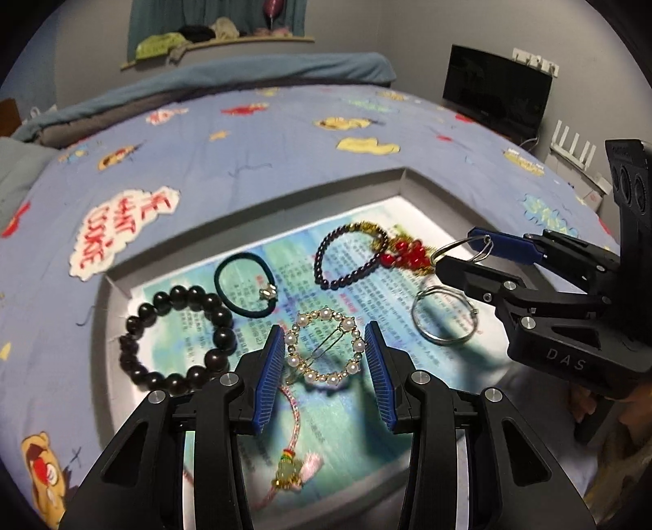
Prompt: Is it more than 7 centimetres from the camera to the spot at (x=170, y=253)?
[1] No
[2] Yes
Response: 2

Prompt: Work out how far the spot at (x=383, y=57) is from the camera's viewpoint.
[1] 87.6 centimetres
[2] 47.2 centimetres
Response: 1

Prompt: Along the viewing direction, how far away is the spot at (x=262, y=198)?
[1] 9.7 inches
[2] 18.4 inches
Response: 1

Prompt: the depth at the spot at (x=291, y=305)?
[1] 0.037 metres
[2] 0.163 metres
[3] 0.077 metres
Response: 2

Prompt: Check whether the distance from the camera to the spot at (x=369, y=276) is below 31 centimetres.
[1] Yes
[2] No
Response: 1

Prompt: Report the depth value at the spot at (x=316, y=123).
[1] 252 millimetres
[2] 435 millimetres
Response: 2

